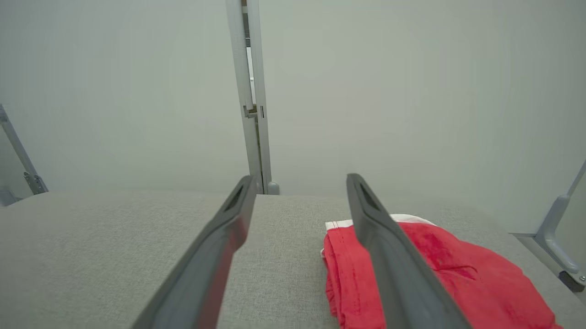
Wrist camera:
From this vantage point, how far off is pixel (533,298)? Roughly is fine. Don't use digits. Twenty-two centimetres
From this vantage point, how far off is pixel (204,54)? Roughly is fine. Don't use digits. Sixty-four centimetres
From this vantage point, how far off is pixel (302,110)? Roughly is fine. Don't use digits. Sixty-seven centimetres
